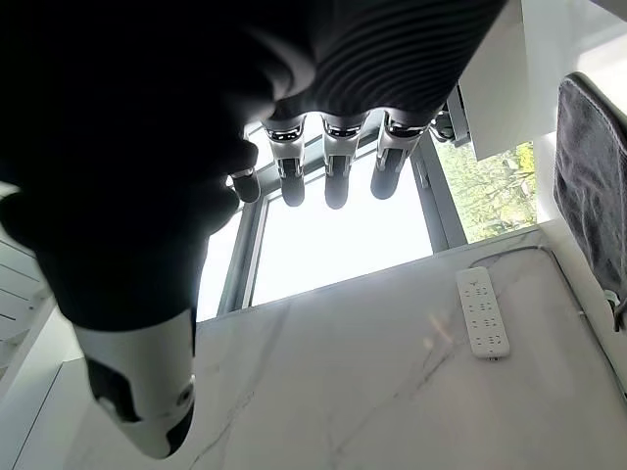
the point at (x=168, y=280) depth from viewpoint: 6 centimetres.
further back: the point at (x=317, y=447) or the point at (x=297, y=167): The point at (x=317, y=447).
camera range to the point at (x=544, y=206): 62 centimetres.
closest to lens, the point at (x=580, y=310) or the point at (x=405, y=309): The point at (x=580, y=310).
the point at (x=162, y=439) camera depth: 9 centimetres.
the point at (x=580, y=310) / the point at (x=297, y=167) distance: 79 centimetres.
dist the point at (x=317, y=447) to the point at (x=162, y=439): 84 centimetres.
